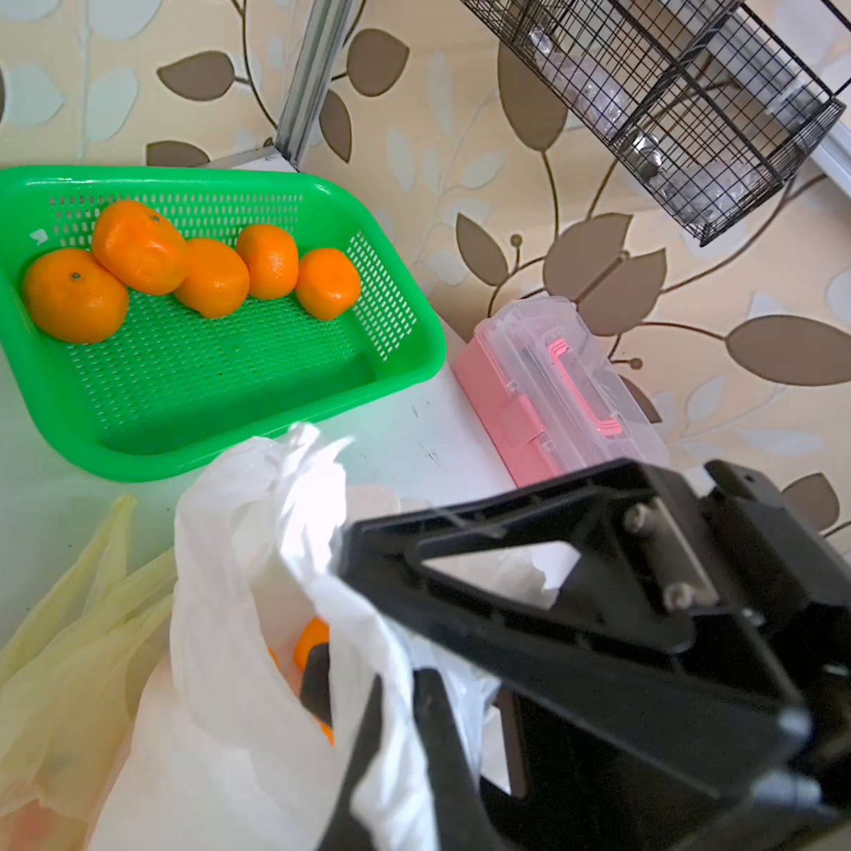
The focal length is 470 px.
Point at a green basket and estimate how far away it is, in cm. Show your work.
Pixel: (139, 403)
Edges: (5, 354), (371, 215)
Apparent size = sqrt((371 - 5)**2 + (354 - 215)**2) = 392 px
Physical size ~ 37.5 cm
Depth = focal length * physical size / apparent size = 470 * 37.5 / 392 = 45.0 cm
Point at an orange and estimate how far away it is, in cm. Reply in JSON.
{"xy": [73, 293], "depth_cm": 38.7}
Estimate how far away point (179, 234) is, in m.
0.438
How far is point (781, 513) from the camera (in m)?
0.124
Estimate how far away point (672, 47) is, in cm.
45.1
